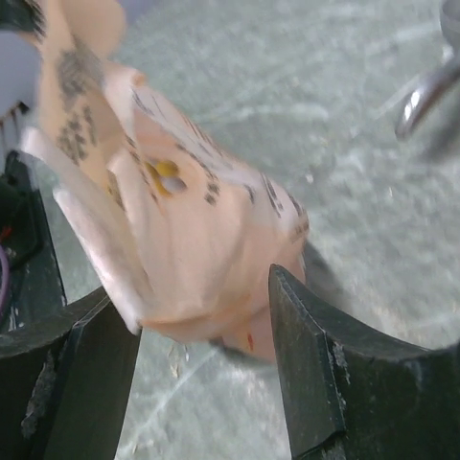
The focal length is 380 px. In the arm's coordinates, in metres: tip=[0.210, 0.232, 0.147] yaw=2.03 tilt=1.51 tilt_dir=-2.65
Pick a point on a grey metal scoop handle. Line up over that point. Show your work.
Grey metal scoop handle: pixel (435, 85)
Spot straight below the gripper: (304, 364)
Gap right in the picture ≈ 0.127 m
Gap up in the picture ≈ 0.155 m
Picture right, in the arm's axes = (cos(yaw), sin(yaw)) = (cos(2.03), sin(2.03)) = (-0.443, 0.896)
Picture up, in the arm's axes = (-sin(yaw), cos(yaw)) = (-0.896, -0.443)
Move = gap right × picture right + gap up × picture up = 0.127 × (-0.443, 0.896) + 0.155 × (-0.896, -0.443) = (-0.195, 0.045) m
Goal = tip + move = (0.210, 0.232) + (-0.195, 0.045) = (0.015, 0.277) m
Length of the move = √((-0.195)² + 0.045²) = 0.200 m
Lined up before moving (within 0.02 m)? 0.200 ≥ 0.02, so no
